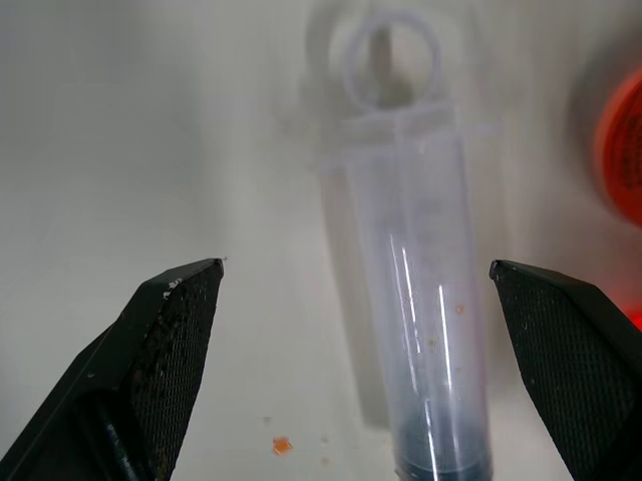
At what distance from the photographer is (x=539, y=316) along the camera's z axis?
0.082m

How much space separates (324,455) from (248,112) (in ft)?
0.478

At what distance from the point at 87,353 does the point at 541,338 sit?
85 millimetres

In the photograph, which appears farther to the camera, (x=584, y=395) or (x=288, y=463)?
(x=288, y=463)

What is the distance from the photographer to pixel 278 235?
150 millimetres

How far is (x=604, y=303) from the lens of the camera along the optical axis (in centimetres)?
7.1

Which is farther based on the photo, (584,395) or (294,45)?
(294,45)

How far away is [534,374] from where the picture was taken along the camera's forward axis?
3.24 inches

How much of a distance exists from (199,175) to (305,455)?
0.126 meters

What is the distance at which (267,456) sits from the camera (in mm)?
169

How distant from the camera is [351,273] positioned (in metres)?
0.153

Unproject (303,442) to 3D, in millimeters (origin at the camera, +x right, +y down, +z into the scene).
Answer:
(-7, 86, 170)

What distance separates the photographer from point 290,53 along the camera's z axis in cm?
13.8

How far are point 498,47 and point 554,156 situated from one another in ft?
0.146

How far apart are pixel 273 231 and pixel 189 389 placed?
0.079m

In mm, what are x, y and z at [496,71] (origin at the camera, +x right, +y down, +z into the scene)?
(62, -60, 137)

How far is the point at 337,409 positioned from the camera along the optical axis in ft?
0.548

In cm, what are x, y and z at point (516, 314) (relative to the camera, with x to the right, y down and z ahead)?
(4.6, 1.7, 9.1)

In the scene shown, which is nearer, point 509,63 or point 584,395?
point 584,395

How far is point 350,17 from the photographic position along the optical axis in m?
0.134
